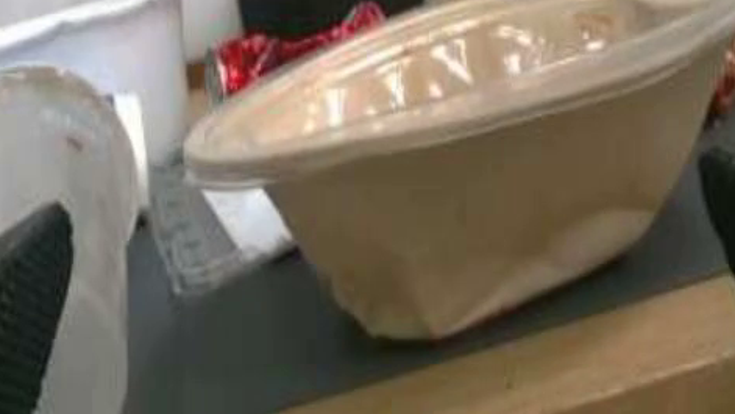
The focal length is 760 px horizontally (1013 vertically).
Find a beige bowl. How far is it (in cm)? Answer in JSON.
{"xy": [481, 147], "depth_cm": 20.9}
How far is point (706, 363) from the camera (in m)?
0.211
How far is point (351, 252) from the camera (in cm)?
23.2
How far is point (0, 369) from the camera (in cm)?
9.6
